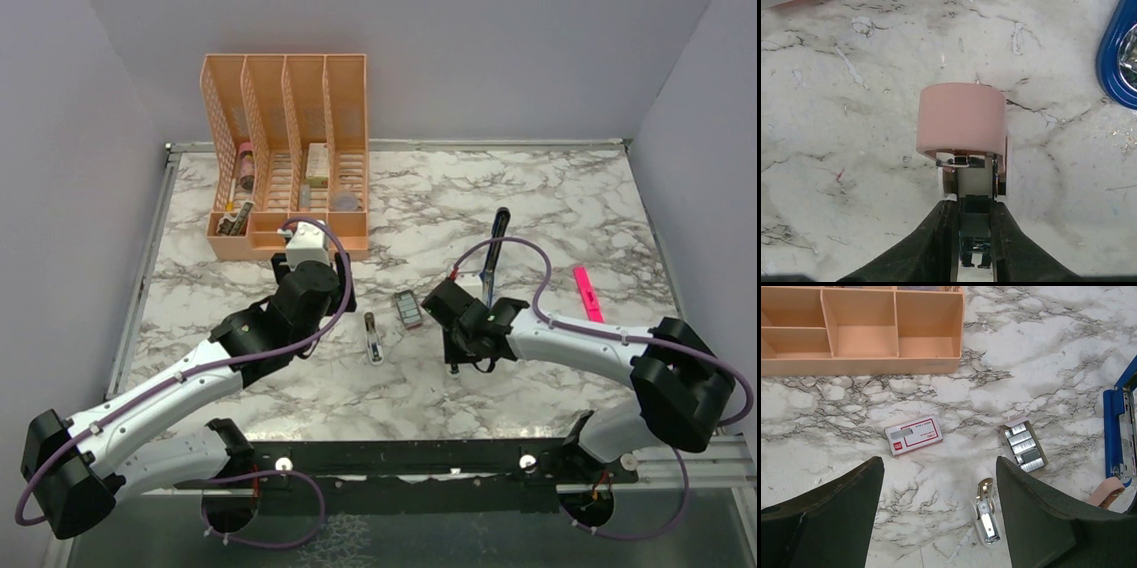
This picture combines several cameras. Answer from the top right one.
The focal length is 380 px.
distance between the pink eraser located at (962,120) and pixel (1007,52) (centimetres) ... 7
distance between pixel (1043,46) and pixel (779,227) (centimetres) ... 15
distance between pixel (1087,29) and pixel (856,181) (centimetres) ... 12
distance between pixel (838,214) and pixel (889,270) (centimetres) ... 11
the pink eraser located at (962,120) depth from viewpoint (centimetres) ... 9
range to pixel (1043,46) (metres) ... 0.14
